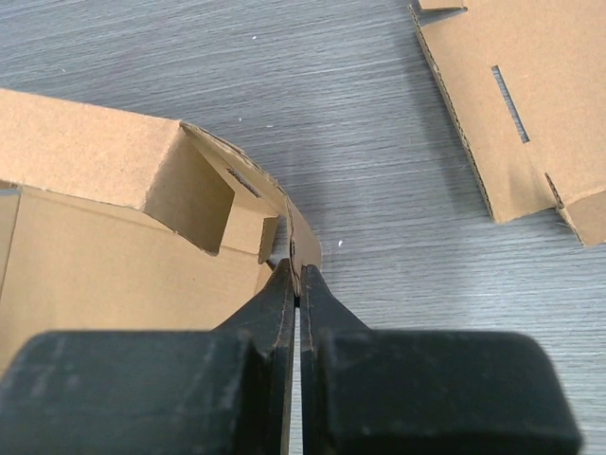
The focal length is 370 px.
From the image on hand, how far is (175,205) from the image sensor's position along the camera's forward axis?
115mm

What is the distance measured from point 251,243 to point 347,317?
0.155 metres

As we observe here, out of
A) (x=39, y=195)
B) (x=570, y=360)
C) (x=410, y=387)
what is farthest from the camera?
(x=39, y=195)

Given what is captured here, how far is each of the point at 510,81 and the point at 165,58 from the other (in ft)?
0.758

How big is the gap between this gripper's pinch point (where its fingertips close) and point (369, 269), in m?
0.090

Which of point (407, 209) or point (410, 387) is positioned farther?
point (407, 209)

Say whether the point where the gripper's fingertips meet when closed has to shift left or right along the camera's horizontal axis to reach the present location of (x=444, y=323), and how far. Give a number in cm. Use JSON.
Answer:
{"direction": "right", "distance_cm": 8.5}

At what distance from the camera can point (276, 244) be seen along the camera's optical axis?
9.50 inches

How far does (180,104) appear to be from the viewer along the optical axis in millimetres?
261

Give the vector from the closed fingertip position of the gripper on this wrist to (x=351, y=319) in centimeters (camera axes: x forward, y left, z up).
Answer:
(-5.9, -1.4, -0.5)

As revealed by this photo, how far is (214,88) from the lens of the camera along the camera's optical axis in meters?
0.257

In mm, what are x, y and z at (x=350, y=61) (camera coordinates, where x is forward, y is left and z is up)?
(239, -30, 108)

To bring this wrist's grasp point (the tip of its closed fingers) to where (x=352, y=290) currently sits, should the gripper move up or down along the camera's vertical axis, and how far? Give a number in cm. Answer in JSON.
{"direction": "down", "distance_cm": 2.1}

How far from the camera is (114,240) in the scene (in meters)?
0.260

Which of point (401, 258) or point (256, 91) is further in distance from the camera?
point (256, 91)

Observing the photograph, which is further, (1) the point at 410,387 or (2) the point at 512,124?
(2) the point at 512,124

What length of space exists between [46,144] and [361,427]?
0.124m

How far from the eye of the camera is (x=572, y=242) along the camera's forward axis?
208mm

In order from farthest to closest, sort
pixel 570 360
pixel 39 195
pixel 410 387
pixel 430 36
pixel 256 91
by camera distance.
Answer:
pixel 39 195, pixel 256 91, pixel 430 36, pixel 570 360, pixel 410 387

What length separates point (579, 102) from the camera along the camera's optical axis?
0.210m

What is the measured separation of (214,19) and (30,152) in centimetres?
19.5

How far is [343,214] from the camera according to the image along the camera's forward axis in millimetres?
234

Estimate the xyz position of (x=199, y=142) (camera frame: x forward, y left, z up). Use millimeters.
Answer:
(118, 33, 27)

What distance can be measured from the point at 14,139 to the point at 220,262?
5.65 inches

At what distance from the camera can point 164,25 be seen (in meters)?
0.268

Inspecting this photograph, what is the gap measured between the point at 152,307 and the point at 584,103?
0.968 ft

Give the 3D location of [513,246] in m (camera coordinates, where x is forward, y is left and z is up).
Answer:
(0.213, -0.121, -0.011)
